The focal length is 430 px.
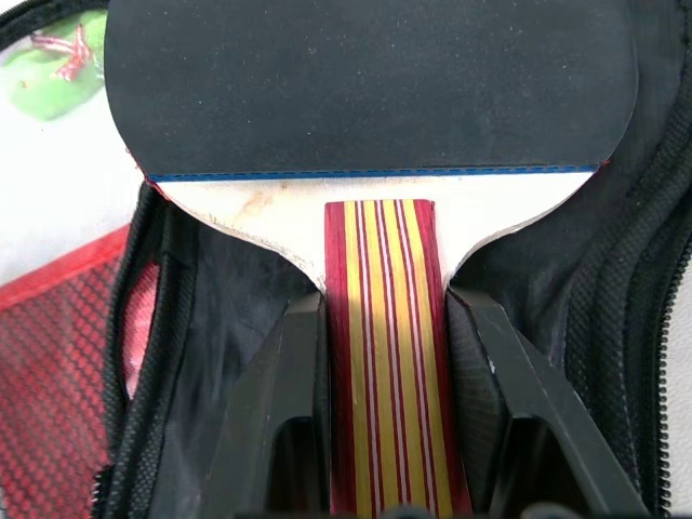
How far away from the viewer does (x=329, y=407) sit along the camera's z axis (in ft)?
0.238

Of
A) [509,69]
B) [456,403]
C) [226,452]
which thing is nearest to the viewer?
[226,452]

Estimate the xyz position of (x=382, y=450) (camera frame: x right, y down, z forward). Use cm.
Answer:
(0.7, 3.4, 7.5)

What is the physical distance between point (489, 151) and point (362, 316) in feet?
0.175

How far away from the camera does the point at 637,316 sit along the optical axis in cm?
10.3

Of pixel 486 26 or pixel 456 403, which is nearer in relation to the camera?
pixel 456 403

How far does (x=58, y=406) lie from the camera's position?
0.394ft

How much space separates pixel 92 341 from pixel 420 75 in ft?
0.392

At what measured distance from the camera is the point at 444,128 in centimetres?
10.5

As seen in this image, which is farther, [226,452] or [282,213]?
[282,213]

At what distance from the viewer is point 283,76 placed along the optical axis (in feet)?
0.360

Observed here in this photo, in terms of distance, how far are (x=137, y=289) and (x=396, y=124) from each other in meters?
0.089

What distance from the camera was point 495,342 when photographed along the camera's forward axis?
0.068m

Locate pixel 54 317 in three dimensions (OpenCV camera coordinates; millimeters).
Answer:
(-90, 18, 132)

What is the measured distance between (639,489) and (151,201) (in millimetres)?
148

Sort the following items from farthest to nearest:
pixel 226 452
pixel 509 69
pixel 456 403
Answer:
1. pixel 509 69
2. pixel 456 403
3. pixel 226 452

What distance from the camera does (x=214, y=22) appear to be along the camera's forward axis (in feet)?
0.370

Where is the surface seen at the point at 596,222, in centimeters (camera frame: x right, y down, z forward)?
(6.7, -1.0, 11.0)

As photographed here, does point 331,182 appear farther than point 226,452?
Yes

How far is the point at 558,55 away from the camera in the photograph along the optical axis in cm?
10.8

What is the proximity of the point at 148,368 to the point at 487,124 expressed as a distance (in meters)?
0.108

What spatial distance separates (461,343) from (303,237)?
0.137 ft

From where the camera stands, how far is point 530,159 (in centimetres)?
10.3
